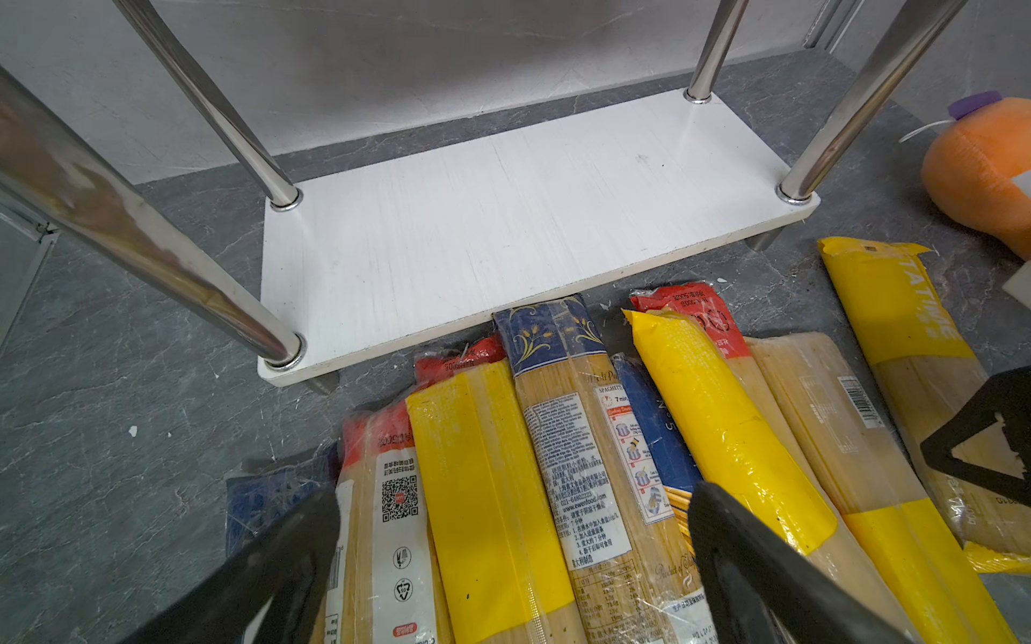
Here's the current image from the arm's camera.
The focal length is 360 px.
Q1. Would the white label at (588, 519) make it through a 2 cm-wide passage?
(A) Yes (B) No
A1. (B) No

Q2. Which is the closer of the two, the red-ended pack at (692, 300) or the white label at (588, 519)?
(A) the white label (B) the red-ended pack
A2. (A) the white label

